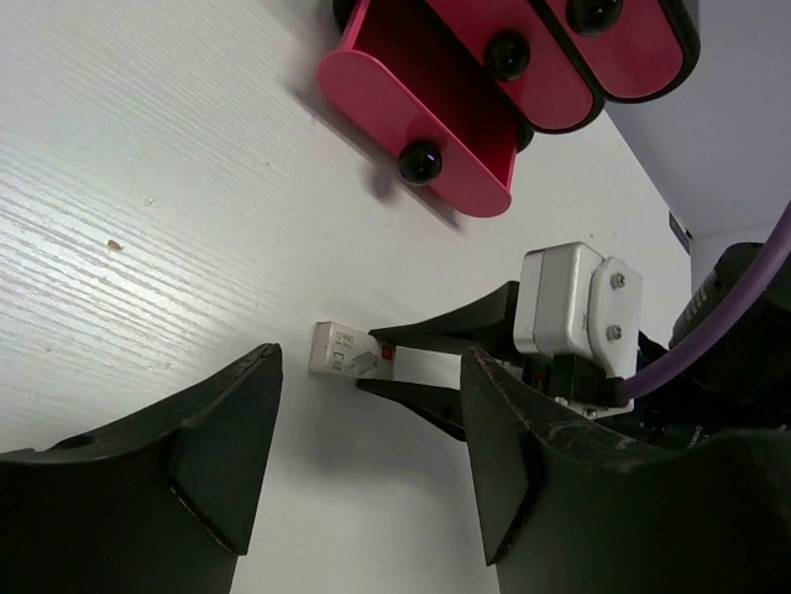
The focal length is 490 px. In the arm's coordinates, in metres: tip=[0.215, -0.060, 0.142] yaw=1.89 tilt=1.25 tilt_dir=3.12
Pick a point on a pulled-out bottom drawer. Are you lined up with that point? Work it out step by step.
Pulled-out bottom drawer: pixel (420, 124)
Where the gripper would land, going straight down: (188, 377)
Error right in the image ~ 0.113 m
Error up in the image ~ 0.167 m
Image right, in the arm's axes = (cos(yaw), sin(yaw)) = (cos(1.89), sin(1.89)) = (-0.314, 0.949)
Image up, in the arm's axes = (-sin(yaw), cos(yaw)) = (-0.949, -0.314)
Move = error right * image right + error up * image up = 0.113 * (-0.314, 0.949) + 0.167 * (-0.949, -0.314) = (-0.194, 0.055) m
Goal = tip + move = (0.215, -0.060) + (-0.194, 0.055) = (0.021, -0.005) m
Length of the move = sqrt((-0.194)**2 + 0.055**2) = 0.202 m
Lined up (within 0.02 m)? 0.202 >= 0.02, so no
